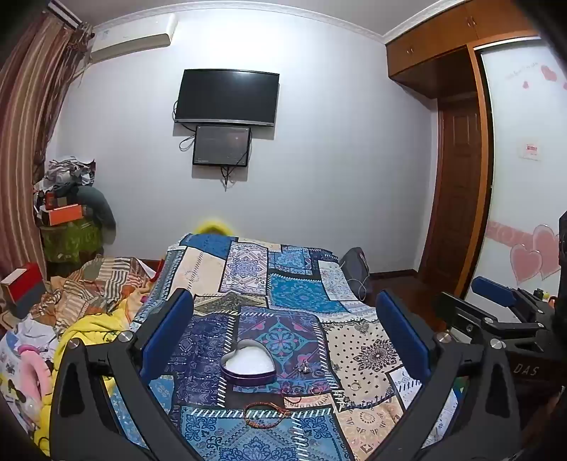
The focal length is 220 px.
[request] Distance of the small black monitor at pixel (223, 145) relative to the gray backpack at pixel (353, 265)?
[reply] About 53.8 inches.
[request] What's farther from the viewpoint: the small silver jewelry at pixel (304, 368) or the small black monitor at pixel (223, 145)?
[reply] The small black monitor.
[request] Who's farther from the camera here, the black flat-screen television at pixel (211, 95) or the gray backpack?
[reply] The gray backpack.
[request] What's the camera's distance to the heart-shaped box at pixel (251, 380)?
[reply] About 12.0 inches.
